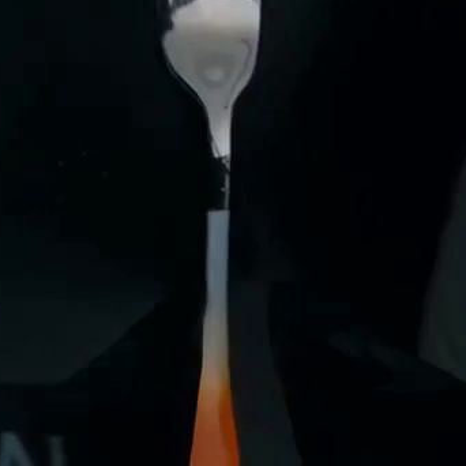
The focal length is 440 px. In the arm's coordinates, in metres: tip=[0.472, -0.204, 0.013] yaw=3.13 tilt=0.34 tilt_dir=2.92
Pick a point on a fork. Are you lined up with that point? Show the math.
Fork: pixel (211, 8)
Going straight down, the gripper lands at: (242, 301)
Error right in the image ≈ -0.007 m
Error up in the image ≈ 0.066 m
Image right, in the arm's axes = (cos(yaw), sin(yaw)) = (cos(3.13), sin(3.13)) = (-1.000, 0.012)
Image up, in the arm's axes = (-sin(yaw), cos(yaw)) = (-0.012, -1.000)
Move = error right · image right + error up · image up = -0.007 · (-1.000, 0.012) + 0.066 · (-0.012, -1.000) = (0.006, -0.066) m
New position = tip + move = (0.472, -0.204) + (0.006, -0.066) = (0.478, -0.270) m
Distance to move = √(0.006² + (-0.066)²) = 0.066 m
Lined up (within 0.02 m)? 0.066 ≥ 0.02, so no
